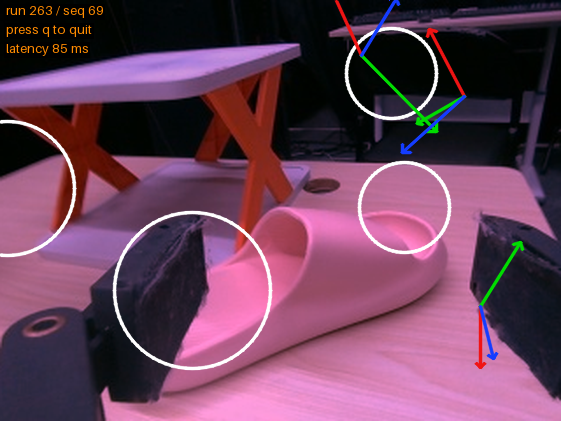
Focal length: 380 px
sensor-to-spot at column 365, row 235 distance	265 millimetres
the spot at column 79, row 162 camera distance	463 millimetres
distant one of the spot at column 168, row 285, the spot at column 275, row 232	the spot at column 275, row 232
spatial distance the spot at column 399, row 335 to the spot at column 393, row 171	304 millimetres
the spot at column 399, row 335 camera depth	265 millimetres
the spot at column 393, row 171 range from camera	522 millimetres
